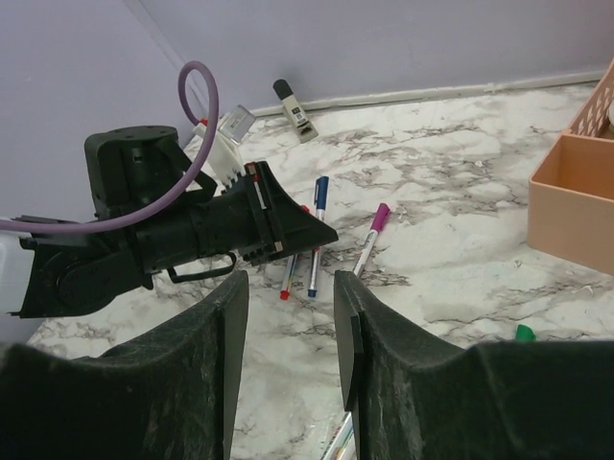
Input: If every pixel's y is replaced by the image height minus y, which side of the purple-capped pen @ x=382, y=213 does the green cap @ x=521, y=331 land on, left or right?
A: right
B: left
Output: A: right
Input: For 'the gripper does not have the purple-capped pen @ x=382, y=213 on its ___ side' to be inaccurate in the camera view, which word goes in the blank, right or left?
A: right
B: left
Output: A: right
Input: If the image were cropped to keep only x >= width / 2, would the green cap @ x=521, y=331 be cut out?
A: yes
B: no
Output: B: no
